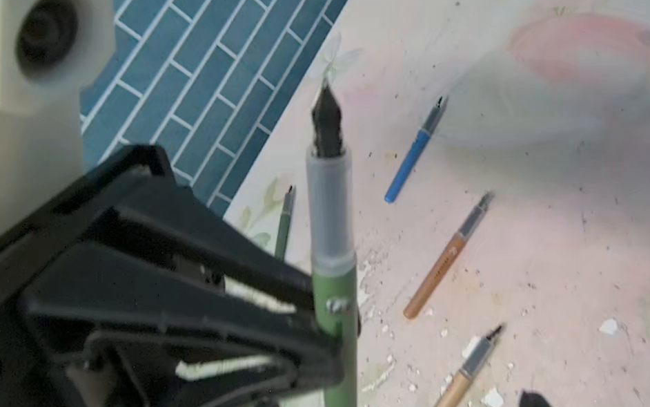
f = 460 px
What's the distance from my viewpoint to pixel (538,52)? 0.426 m
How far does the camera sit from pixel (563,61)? 0.399 m
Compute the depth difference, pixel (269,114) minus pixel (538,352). 0.488 m
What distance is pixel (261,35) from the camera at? 0.769 m
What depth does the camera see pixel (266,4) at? 0.762 m
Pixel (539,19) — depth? 0.440 m
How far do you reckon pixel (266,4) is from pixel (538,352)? 0.646 m
